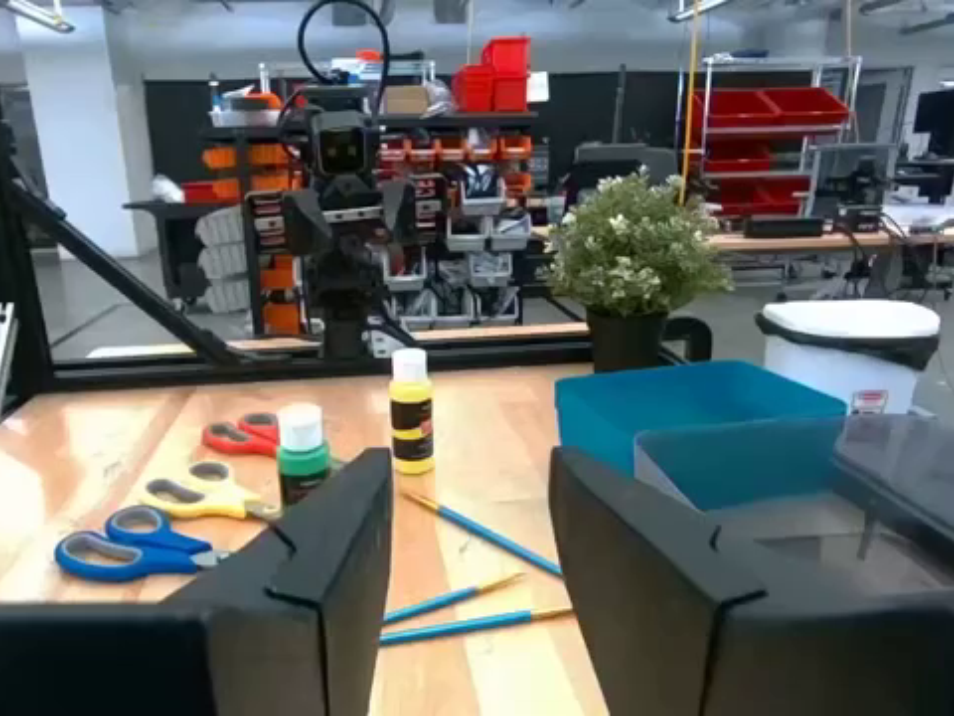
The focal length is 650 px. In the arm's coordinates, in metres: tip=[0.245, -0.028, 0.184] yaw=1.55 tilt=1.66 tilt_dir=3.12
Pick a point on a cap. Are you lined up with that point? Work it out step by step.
Cap: pixel (299, 416)
Going straight down, the gripper lands: below the image
Error right in the image ≈ -0.078 m
Error up in the image ≈ 0.270 m
Image right, in the arm's axes = (cos(yaw), sin(yaw)) = (cos(1.55), sin(1.55)) = (0.021, 1.000)
Image up, in the arm's axes = (-sin(yaw), cos(yaw)) = (-1.000, 0.021)
Move = error right × image right + error up × image up = -0.078 × (0.021, 1.000) + 0.270 × (-1.000, 0.021) = (-0.272, -0.072) m
New position = tip + move = (0.245, -0.028) + (-0.272, -0.072) = (-0.027, -0.100) m
Distance to move = √((-0.272)² + (-0.072)²) = 0.281 m
Lined up (within 0.02 m)? 0.281 ≥ 0.02, so no
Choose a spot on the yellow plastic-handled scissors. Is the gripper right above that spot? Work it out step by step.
Yellow plastic-handled scissors: pixel (201, 496)
Going straight down, the gripper lands: below the image
Error right in the image ≈ -0.169 m
Error up in the image ≈ 0.343 m
Image right, in the arm's axes = (cos(yaw), sin(yaw)) = (cos(1.55), sin(1.55)) = (0.021, 1.000)
Image up, in the arm's axes = (-sin(yaw), cos(yaw)) = (-1.000, 0.021)
Move = error right × image right + error up × image up = -0.169 × (0.021, 1.000) + 0.343 × (-1.000, 0.021) = (-0.347, -0.162) m
New position = tip + move = (0.245, -0.028) + (-0.347, -0.162) = (-0.102, -0.190) m
Distance to move = √((-0.347)² + (-0.162)²) = 0.383 m
Lined up (within 0.02 m)? 0.383 ≥ 0.02, so no
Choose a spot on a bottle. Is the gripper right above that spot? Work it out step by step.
Bottle: pixel (410, 386)
Going straight down, the gripper lands: below the image
Error right in the image ≈ -0.010 m
Error up in the image ≈ 0.381 m
Image right, in the arm's axes = (cos(yaw), sin(yaw)) = (cos(1.55), sin(1.55)) = (0.021, 1.000)
Image up, in the arm's axes = (-sin(yaw), cos(yaw)) = (-1.000, 0.021)
Move = error right × image right + error up × image up = -0.010 × (0.021, 1.000) + 0.381 × (-1.000, 0.021) = (-0.381, -0.002) m
New position = tip + move = (0.245, -0.028) + (-0.381, -0.002) = (-0.136, -0.030) m
Distance to move = √((-0.381)² + (-0.002)²) = 0.381 m
Lined up (within 0.02 m)? 0.381 ≥ 0.02, so no
